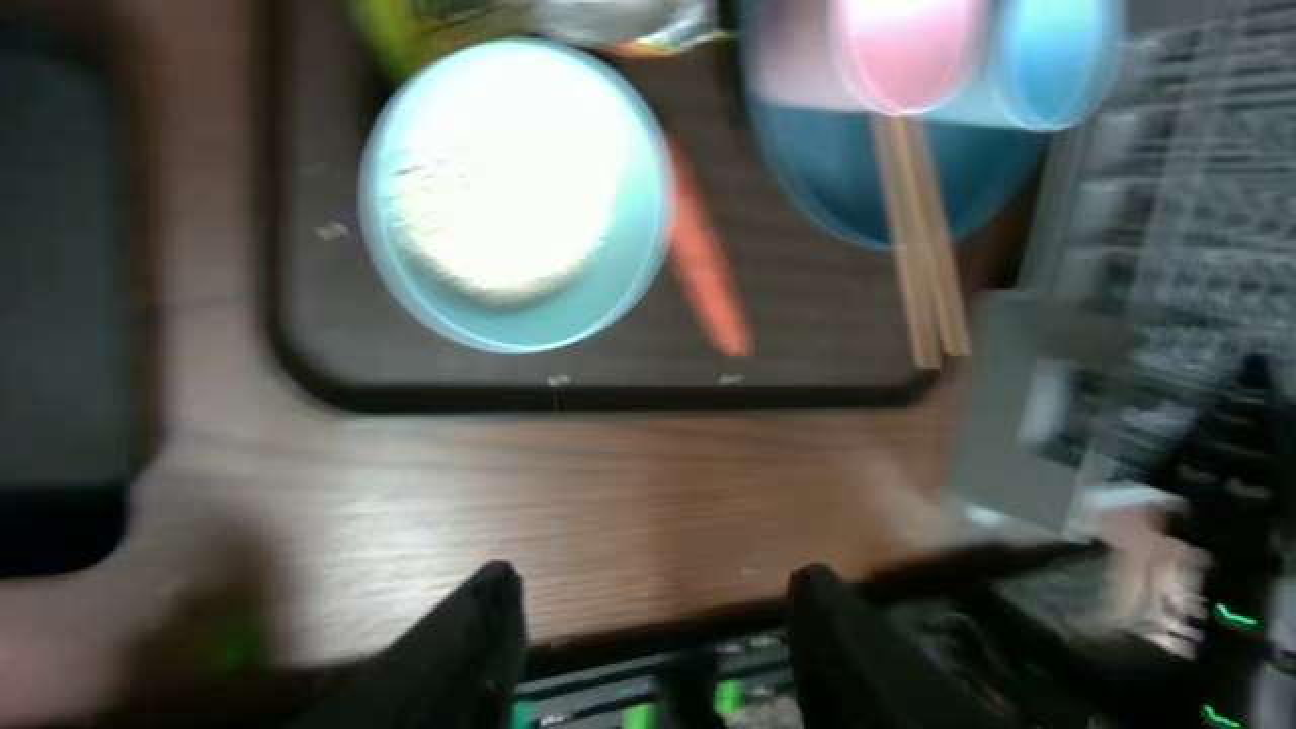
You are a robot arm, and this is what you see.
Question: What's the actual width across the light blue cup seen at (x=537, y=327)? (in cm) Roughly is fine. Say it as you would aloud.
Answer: Thirteen centimetres.

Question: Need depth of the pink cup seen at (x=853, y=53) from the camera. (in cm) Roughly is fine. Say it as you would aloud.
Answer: Twenty-eight centimetres.

